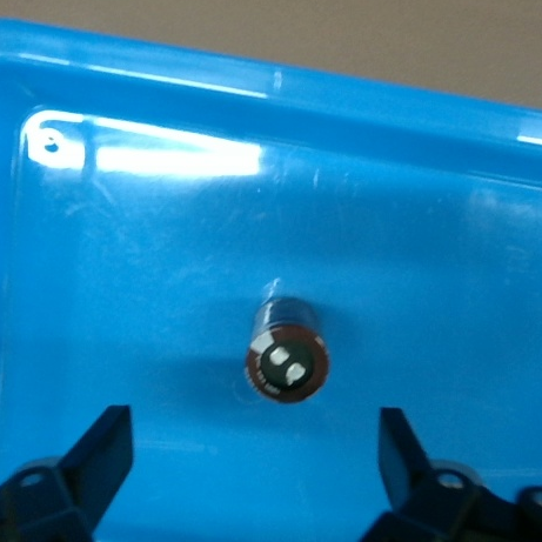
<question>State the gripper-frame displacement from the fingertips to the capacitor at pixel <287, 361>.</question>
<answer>Shift 0.5 inches right, 1.1 inches up and 0.0 inches forward.</answer>
